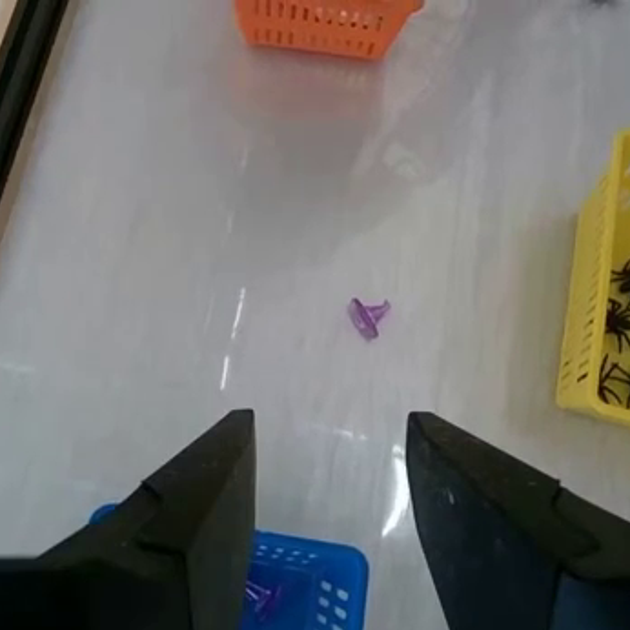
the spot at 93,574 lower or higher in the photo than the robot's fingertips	lower
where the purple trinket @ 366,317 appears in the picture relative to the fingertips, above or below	above
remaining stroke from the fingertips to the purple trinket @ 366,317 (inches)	8.3
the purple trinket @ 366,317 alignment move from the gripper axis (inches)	right by 1.4; down by 1.8
